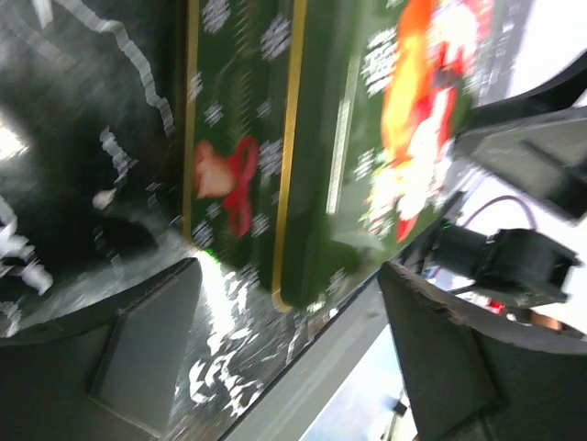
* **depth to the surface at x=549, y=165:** 19.7 cm.
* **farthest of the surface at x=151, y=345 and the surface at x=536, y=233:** The surface at x=536, y=233.
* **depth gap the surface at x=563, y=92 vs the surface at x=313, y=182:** 13.0 cm.
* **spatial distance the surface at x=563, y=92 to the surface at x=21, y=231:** 30.8 cm.
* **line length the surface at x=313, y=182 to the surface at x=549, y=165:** 16.5 cm.
